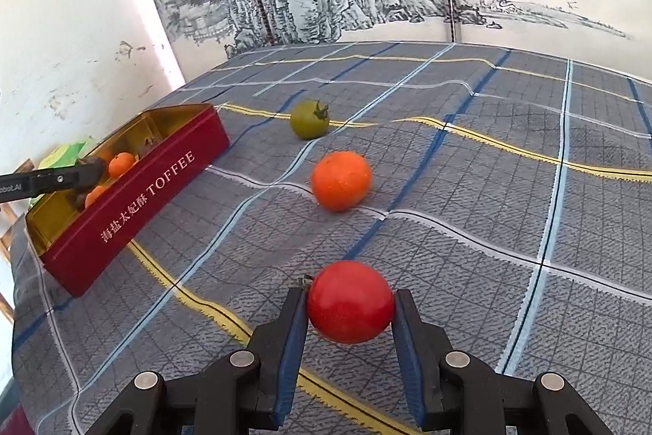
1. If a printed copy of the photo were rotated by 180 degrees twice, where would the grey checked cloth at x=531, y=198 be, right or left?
right
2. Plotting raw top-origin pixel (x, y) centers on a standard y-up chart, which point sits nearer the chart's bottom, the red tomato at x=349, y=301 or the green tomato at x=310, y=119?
the green tomato
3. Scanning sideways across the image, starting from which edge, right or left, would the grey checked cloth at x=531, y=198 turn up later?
left
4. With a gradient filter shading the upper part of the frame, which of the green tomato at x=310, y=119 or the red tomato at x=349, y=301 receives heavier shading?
the green tomato
